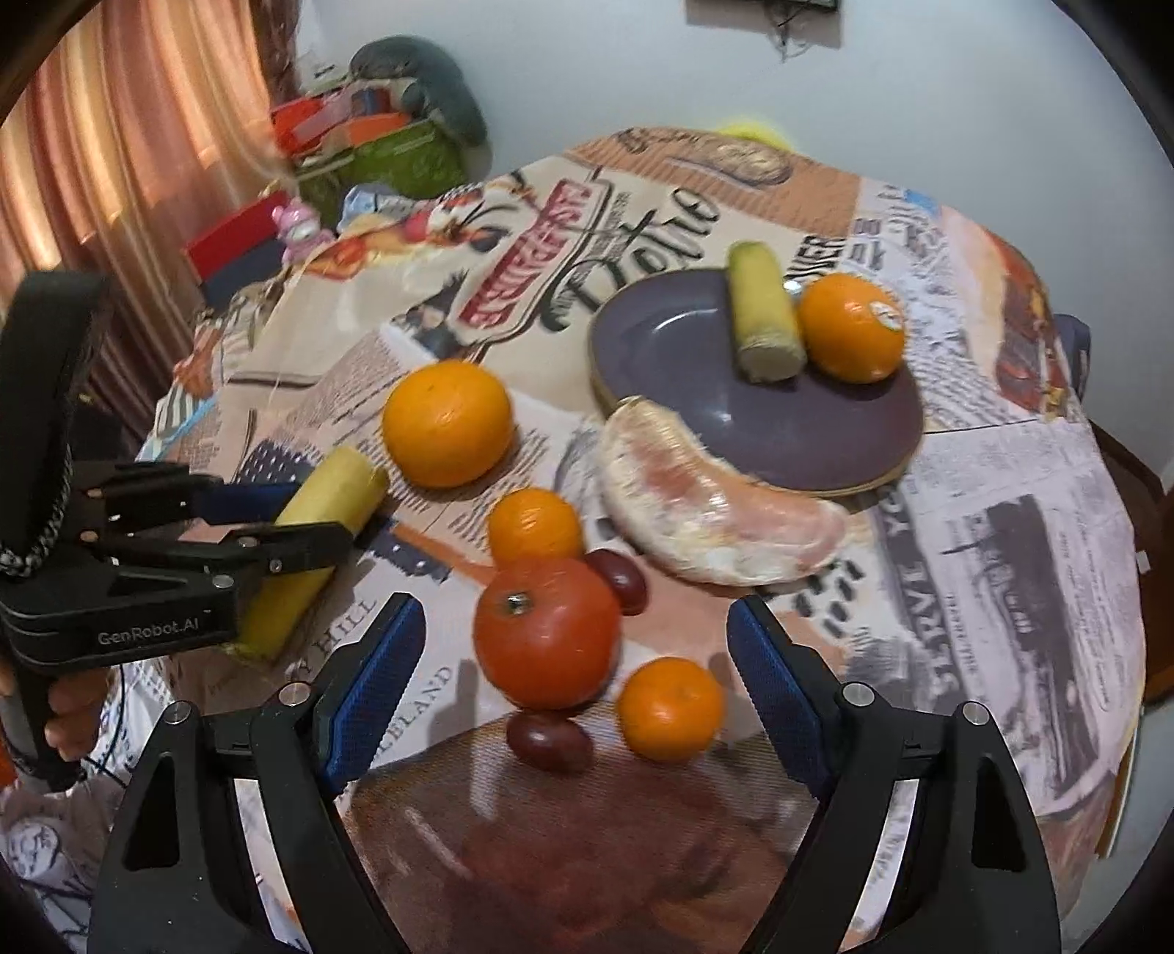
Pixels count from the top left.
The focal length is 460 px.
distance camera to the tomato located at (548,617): 12.5cm.
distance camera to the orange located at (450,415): 18.5cm.
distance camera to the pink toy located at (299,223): 67.7cm.
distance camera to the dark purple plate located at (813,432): 20.6cm.
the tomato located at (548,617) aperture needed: 4.4cm.
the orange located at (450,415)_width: 6.0cm.
